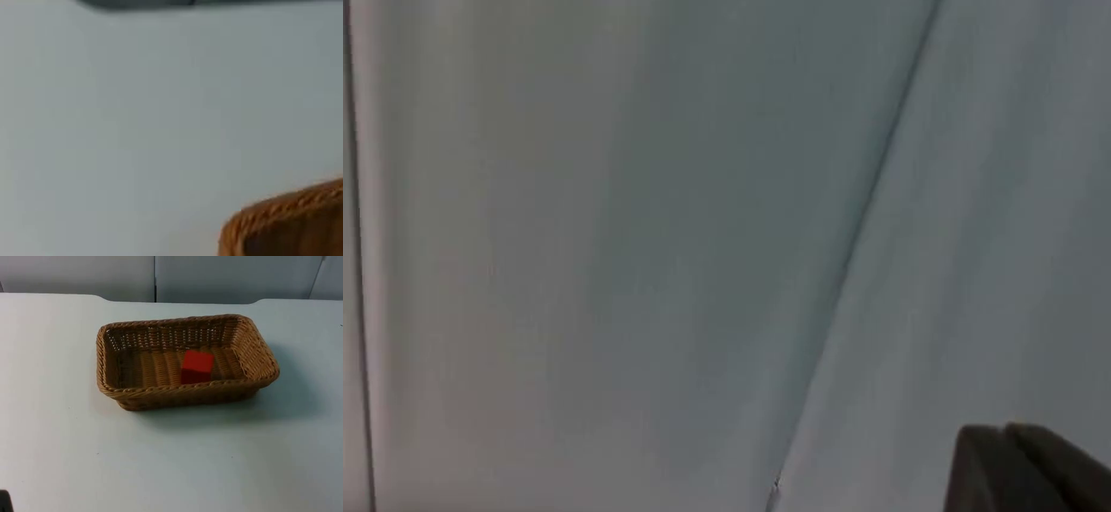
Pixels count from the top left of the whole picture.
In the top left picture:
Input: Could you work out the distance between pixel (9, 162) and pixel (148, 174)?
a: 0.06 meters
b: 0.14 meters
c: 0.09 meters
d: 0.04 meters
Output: c: 0.09 meters
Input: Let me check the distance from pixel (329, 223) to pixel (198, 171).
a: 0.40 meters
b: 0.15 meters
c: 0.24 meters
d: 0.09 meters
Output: d: 0.09 meters
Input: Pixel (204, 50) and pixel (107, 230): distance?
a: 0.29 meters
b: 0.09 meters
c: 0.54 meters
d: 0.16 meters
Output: d: 0.16 meters
